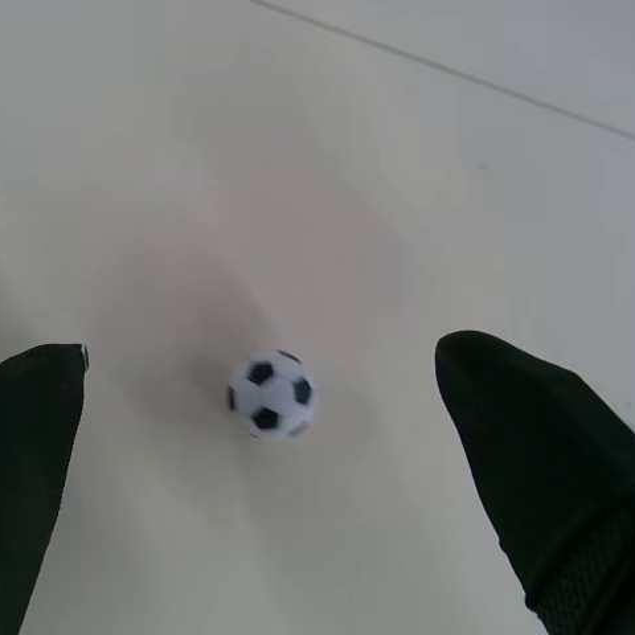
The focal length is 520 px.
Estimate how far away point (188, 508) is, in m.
0.121
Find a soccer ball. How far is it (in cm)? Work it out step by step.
Location: (273, 394)
Opposite edges: (245, 362), (303, 431)
Size in pixels = sqrt((303 - 245)^2 + (431 - 362)^2) = 90 px
Physical size: about 2.1 cm
Depth = focal length * physical size / size in pixels = 520 * 2.1 / 90 = 12.1 cm
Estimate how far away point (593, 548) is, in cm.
6.1
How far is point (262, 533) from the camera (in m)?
0.122
